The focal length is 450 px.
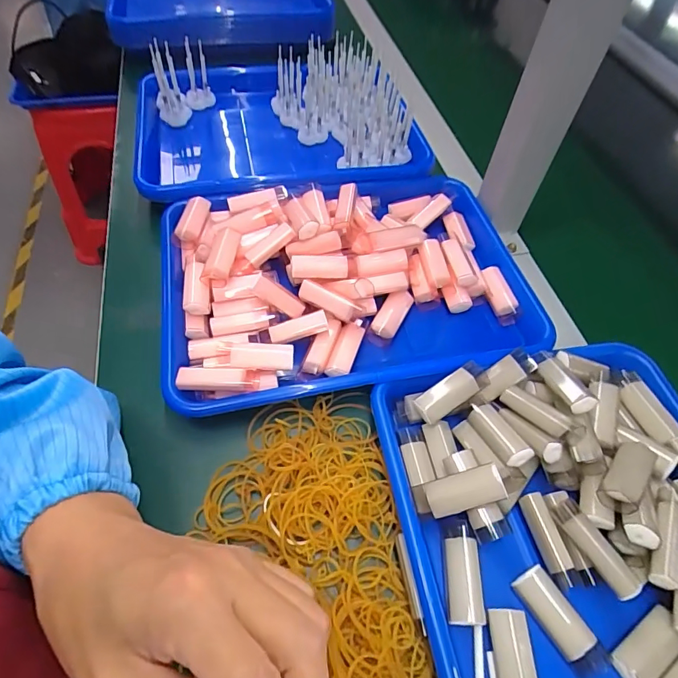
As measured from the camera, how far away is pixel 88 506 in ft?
0.733

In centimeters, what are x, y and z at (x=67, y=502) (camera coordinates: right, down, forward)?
(-13.3, 8.0, 22.0)

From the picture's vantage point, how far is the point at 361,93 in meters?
0.577

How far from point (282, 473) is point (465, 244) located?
29.1 centimetres

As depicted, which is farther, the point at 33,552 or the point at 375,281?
the point at 375,281

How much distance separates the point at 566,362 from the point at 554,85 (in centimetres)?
23.0

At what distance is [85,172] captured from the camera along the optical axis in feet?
4.205

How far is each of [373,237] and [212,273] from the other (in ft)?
0.499

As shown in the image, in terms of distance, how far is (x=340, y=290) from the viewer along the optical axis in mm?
396

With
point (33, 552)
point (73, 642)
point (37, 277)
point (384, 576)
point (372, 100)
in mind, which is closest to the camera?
point (73, 642)

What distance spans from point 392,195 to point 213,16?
39.4cm

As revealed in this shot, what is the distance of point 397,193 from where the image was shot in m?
0.507

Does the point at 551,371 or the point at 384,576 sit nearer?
the point at 384,576

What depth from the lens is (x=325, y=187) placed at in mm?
488

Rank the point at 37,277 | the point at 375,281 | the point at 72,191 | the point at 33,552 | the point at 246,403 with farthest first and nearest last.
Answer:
the point at 37,277 → the point at 72,191 → the point at 375,281 → the point at 246,403 → the point at 33,552

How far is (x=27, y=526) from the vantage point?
0.690ft

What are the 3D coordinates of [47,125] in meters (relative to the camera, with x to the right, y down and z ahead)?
(-0.690, -0.505, 1.061)

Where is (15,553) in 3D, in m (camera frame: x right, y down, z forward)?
(-0.155, 0.102, 0.214)

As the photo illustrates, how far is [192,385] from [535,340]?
281mm

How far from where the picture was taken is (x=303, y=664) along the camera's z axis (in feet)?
0.542

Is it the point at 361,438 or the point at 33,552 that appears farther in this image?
the point at 361,438

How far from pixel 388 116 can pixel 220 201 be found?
0.738ft

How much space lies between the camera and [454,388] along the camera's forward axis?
13.75 inches
